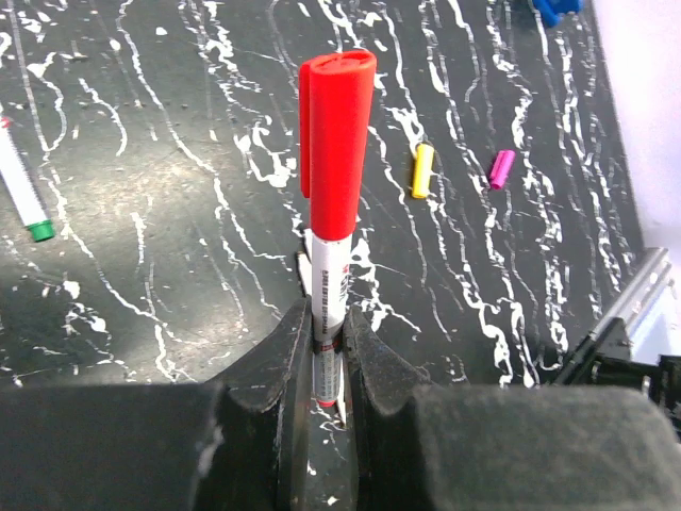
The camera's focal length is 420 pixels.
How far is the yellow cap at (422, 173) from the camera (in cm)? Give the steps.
Physical span: about 4.6 cm
Opposite edges: (419, 198), (426, 142)
Apparent span = sqrt((426 - 419)^2 + (198 - 142)^2) = 56 px
Distance from the camera = focal length * physical span / apparent span = 420 * 4.6 / 56 = 34.5 cm
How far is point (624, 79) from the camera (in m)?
0.579
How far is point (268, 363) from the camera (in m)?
0.089
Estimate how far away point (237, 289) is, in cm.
25.3
